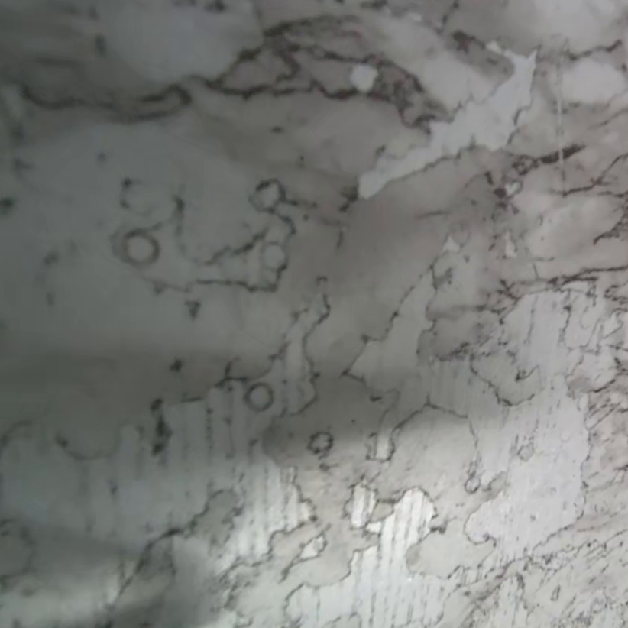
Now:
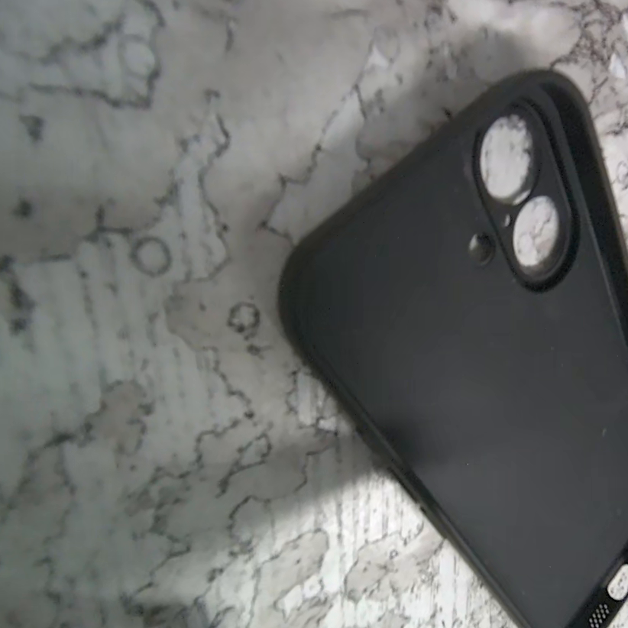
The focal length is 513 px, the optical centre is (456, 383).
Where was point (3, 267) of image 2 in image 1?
[155, 406]
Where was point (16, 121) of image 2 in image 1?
[183, 305]
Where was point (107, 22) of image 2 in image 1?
[255, 234]
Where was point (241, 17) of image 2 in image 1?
[351, 223]
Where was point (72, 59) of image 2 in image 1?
[227, 260]
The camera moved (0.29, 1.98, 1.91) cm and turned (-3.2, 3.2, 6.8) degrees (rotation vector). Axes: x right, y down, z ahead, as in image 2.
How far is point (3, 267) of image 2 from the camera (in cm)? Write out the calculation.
In image 1: (155, 406)
Lens distortion: small
With the camera's turn undone = (155, 406) rotated by (3.2, -3.2, -6.8) degrees = (120, 416)
Shift in y = 416 - 267 = 149 px
Pixels from centre = 416 - 383 = 33 px
Depth = (focal length * move down - pixels from centre * move ahead) / shift = (513 * 1.98 - 33 * 1.91) / 149 = (1015.74 - 63.03) / 149 = 952.71 / 149 = 6.4 cm
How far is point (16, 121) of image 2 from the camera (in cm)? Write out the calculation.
In image 1: (183, 305)
Lens distortion: small, but non-square pixels can throw off triangulation
Depth: about 6.5 cm
